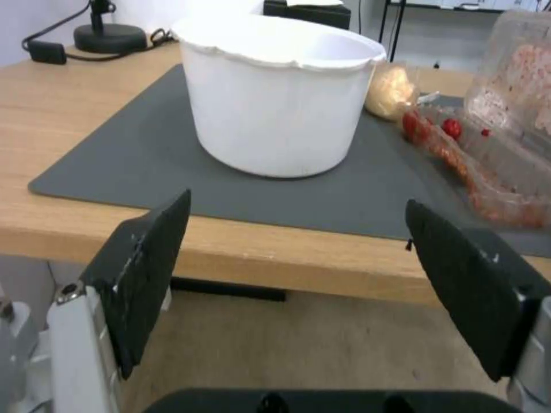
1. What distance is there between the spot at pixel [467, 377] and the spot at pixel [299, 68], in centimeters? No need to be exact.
Roughly 122 cm in a straight line.
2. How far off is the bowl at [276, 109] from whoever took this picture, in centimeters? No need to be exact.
Somewhere near 24 cm.
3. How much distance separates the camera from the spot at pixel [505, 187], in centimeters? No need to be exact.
30 cm, roughly.
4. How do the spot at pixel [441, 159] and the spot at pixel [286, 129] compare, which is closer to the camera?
The spot at pixel [286, 129] is nearer.
